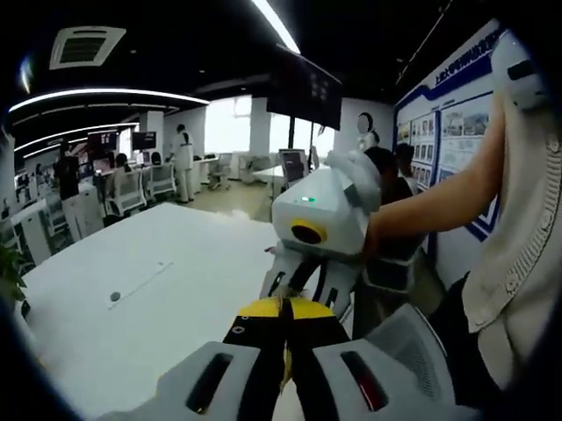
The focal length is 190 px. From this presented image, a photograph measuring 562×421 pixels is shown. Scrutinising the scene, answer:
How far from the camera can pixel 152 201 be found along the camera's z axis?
269.9cm

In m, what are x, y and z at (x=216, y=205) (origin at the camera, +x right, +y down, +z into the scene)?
(-1.277, -0.097, 3.343)

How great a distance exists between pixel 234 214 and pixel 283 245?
2.936 metres

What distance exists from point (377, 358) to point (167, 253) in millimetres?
719

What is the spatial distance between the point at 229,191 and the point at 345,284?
446.2cm

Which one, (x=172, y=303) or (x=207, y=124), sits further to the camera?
(x=207, y=124)

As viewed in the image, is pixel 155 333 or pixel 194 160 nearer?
pixel 155 333

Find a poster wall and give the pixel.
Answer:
(448,140)

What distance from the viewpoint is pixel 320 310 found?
86 millimetres

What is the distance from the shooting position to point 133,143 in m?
2.453

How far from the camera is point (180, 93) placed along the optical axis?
3615mm

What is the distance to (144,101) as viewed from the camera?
11.795ft

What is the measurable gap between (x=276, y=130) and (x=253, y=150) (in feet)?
2.760

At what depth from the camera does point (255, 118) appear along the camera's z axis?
4673 millimetres

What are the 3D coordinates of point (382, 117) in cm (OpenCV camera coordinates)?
(243.1, -230.4, 373.5)

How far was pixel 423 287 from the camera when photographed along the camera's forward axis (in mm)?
1396

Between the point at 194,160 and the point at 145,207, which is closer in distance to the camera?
the point at 145,207

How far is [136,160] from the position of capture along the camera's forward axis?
2.726 metres
